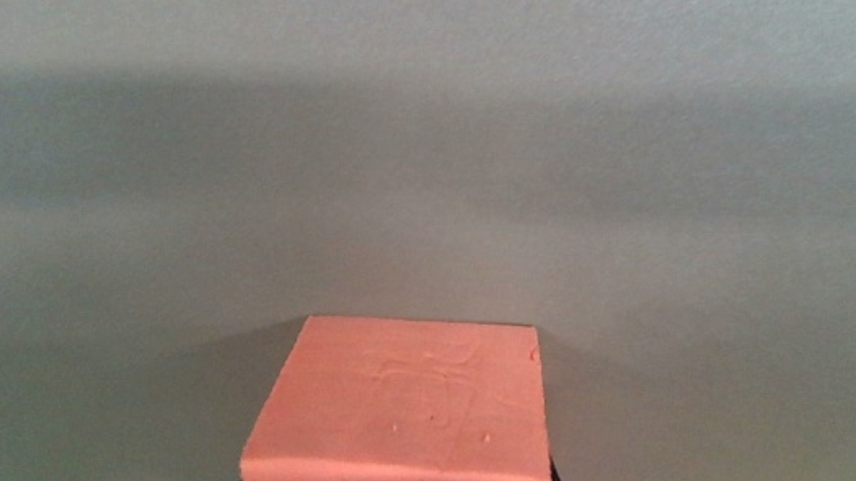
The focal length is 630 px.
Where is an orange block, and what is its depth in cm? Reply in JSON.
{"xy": [395, 458], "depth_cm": 12.0}
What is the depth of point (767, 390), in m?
0.177
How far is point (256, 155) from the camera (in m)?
0.159
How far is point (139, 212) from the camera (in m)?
0.166
